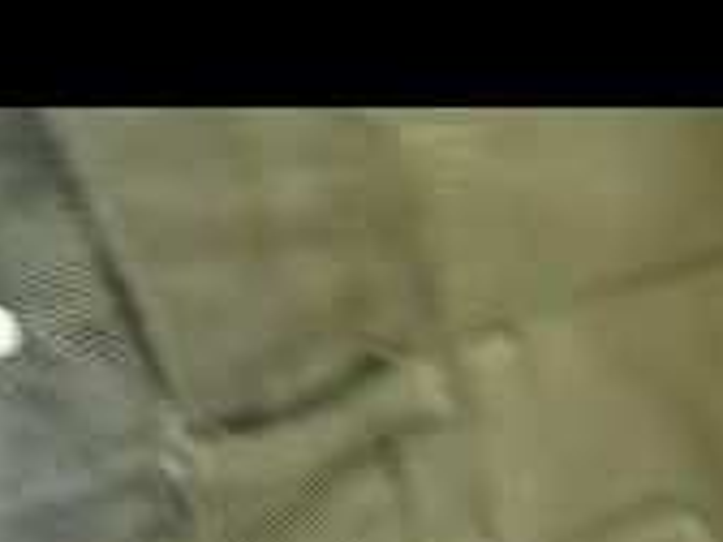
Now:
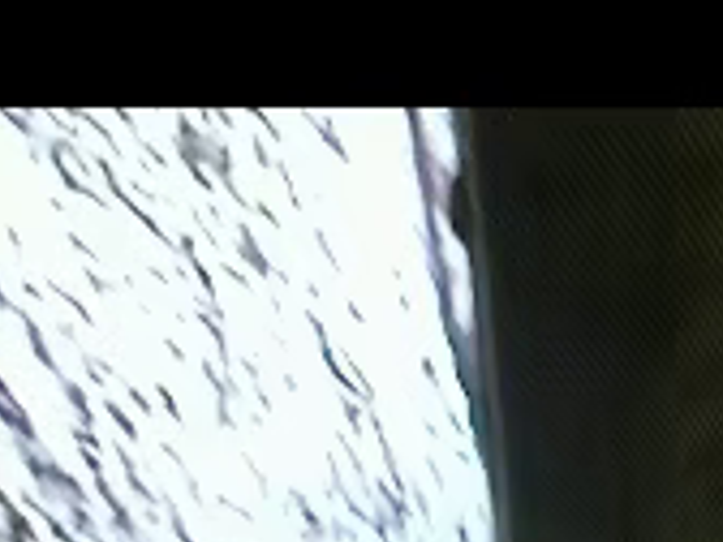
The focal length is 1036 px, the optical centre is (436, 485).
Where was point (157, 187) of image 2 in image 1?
out of view
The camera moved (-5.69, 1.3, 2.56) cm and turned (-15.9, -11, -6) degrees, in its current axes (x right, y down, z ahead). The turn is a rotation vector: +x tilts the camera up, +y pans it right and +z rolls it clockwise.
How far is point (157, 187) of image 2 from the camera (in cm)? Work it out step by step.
Match in image 1: out of view, so can't triangulate
Estimated depth ≈ 16.3 cm
